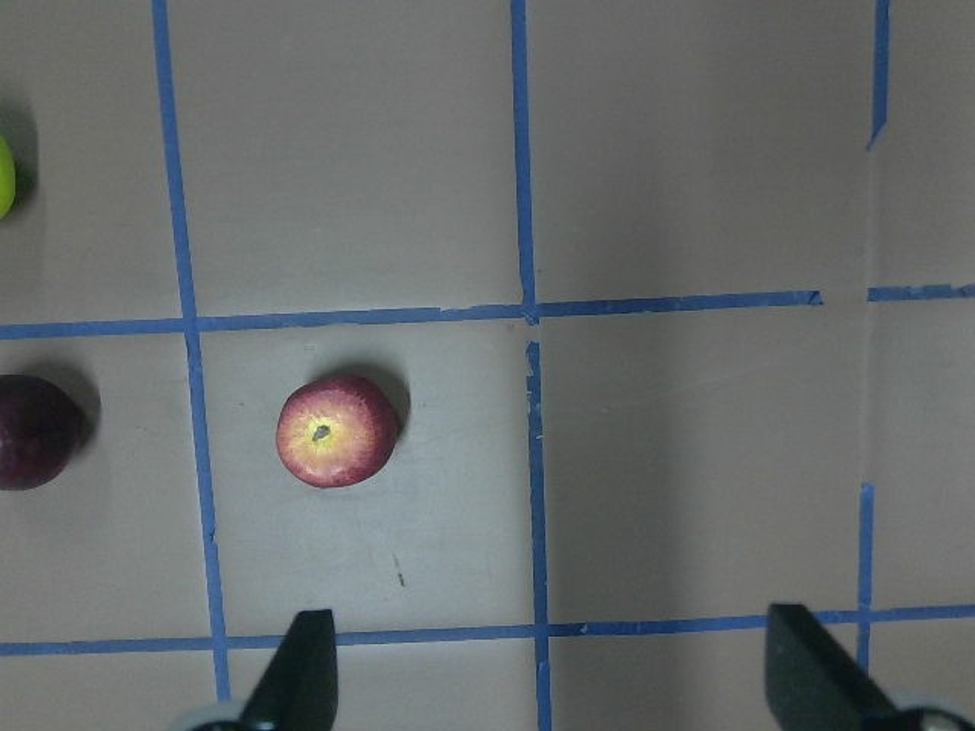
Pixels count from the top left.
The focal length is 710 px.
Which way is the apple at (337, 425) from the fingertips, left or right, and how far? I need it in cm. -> My estimate is 11.3 cm to the left.
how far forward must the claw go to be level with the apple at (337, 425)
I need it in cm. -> That'd be 28.9 cm.
